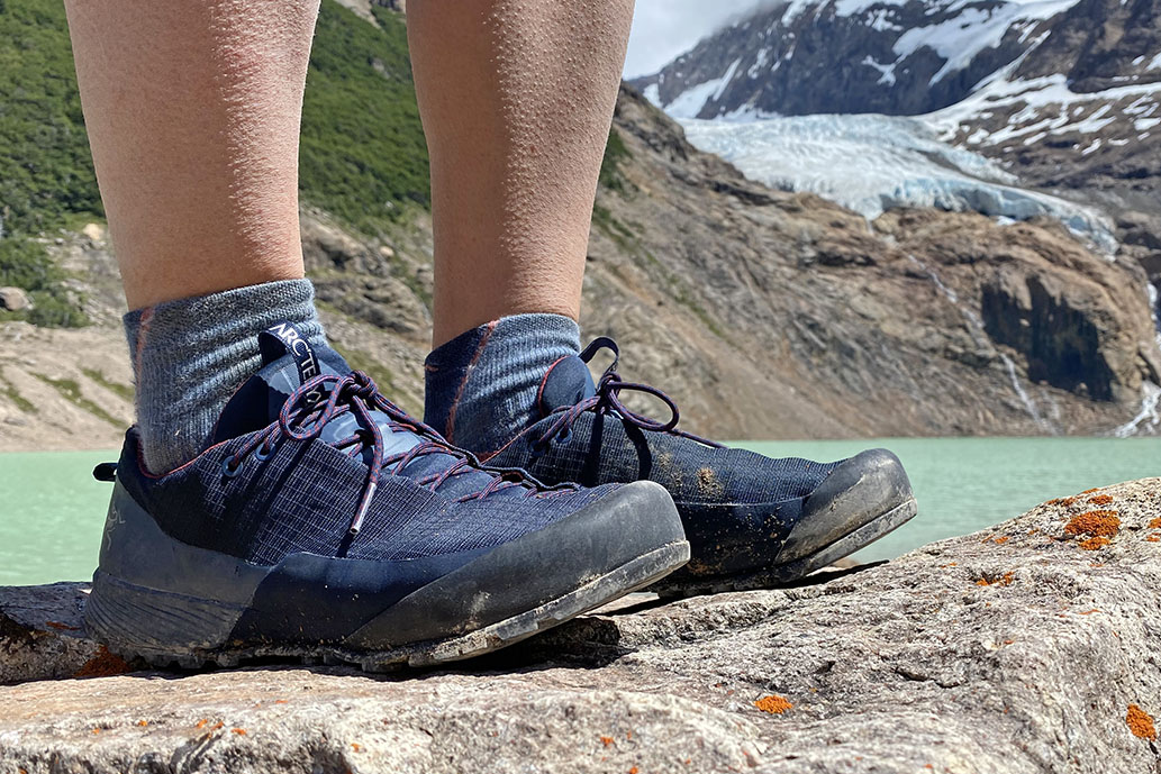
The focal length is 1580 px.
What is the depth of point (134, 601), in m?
0.736
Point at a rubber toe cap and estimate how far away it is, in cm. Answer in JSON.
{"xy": [847, 501], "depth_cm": 79.8}
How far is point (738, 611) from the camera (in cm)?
77.5
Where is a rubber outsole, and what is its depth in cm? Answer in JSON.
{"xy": [451, 646], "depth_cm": 67.4}
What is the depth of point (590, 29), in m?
0.774
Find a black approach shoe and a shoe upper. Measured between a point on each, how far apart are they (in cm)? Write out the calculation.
Black approach shoe: at (352, 534), depth ≈ 70.3 cm
Shoe upper: at (336, 474), depth ≈ 71.3 cm
Gap in the image plane ≈ 2.8 cm
Depth gap = 71.3 − 70.3 = 1.0 cm
Total distance = √(gap in the image plane² + depth gap²) = √(2.8² + 1.0²) = 3.0 cm
